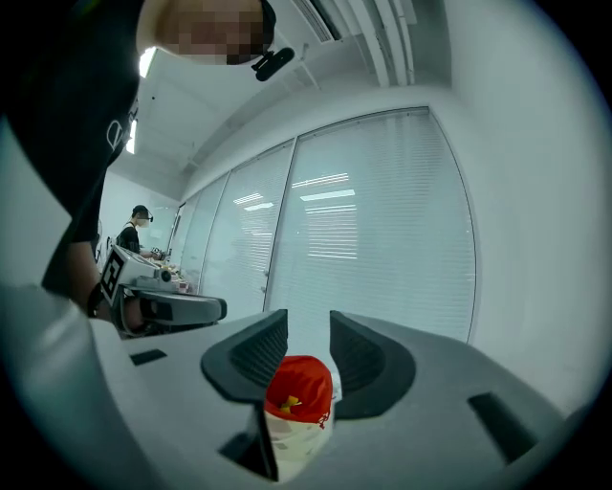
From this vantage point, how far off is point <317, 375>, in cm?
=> About 28.3 cm.
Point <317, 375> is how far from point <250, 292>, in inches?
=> About 31.8 in.
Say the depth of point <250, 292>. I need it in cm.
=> About 96.1 cm.
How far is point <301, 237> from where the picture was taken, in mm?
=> About 866 mm.
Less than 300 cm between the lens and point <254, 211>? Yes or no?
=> Yes.
